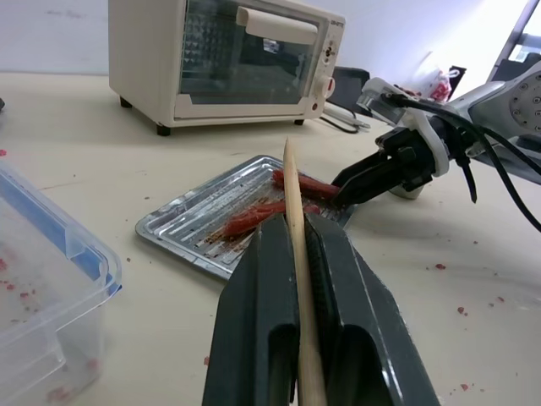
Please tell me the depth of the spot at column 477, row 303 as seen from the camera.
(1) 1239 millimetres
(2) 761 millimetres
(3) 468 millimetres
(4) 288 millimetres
4
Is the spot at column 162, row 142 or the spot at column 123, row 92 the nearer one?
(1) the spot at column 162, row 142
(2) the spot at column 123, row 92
1
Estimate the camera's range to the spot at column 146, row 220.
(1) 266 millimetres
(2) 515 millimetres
1
